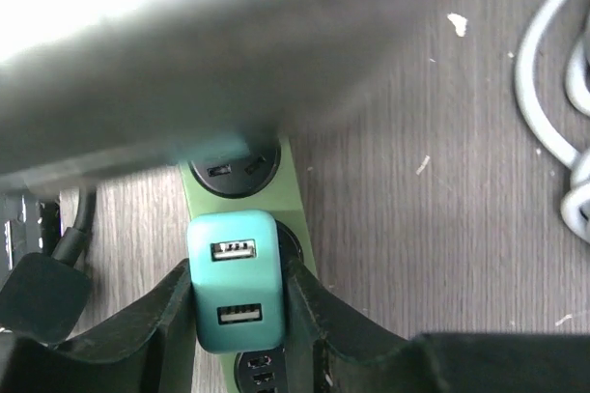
> Give me the longest visible dimension of the teal plug.
~3.9 centimeters.
> Test: the teal plug width greater than 3.8 centimeters?
No.
> In this picture, how far from the camera is the teal plug?
~11.5 centimeters.
